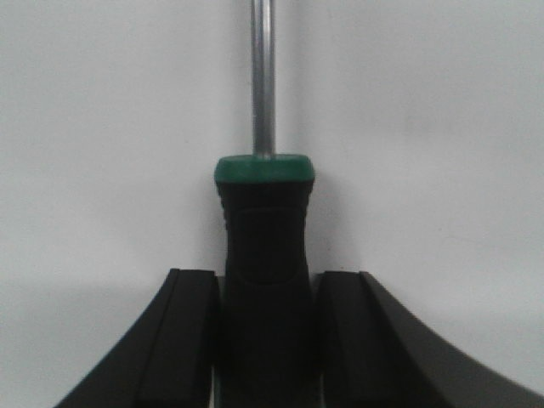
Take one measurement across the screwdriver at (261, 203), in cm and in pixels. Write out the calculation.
Real size ≈ 2.1 cm
Edge pixels: (222, 204), (307, 203)
Apparent size = sqrt((307 - 222)^2 + (204 - 203)^2) = 85 px
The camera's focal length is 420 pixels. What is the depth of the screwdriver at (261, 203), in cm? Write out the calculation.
Distance from the camera = focal length * real size / apparent size = 420 * 2.1 / 85 = 10.4 cm
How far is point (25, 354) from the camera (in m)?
0.140
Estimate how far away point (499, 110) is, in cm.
11.5
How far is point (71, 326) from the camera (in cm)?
13.3
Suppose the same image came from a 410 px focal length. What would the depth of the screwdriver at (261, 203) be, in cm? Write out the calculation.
Distance from the camera = focal length * real size / apparent size = 410 * 2.1 / 85 = 10.1 cm
